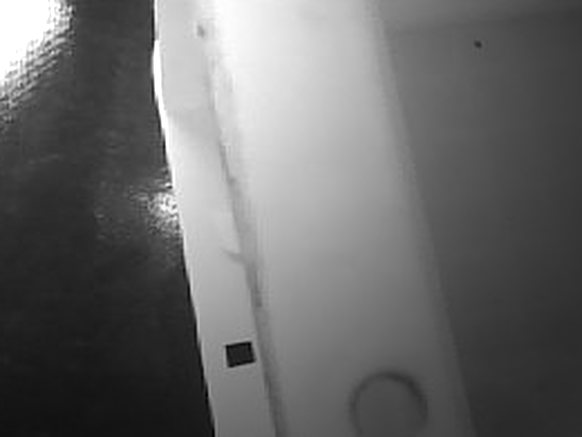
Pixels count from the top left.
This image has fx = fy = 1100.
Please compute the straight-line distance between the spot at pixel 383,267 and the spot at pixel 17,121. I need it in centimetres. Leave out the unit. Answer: 26.6
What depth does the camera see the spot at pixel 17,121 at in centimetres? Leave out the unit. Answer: 33.8
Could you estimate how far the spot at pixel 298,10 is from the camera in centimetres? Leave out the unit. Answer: 9.7
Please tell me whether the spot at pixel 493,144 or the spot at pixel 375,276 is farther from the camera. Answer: spot at pixel 493,144
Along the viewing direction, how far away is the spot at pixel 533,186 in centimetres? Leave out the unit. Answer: 33.7
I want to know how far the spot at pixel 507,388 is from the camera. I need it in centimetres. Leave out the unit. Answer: 32.0
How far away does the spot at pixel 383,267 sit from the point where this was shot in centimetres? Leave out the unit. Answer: 8.9
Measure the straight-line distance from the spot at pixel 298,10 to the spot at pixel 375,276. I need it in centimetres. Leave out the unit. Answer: 2.5
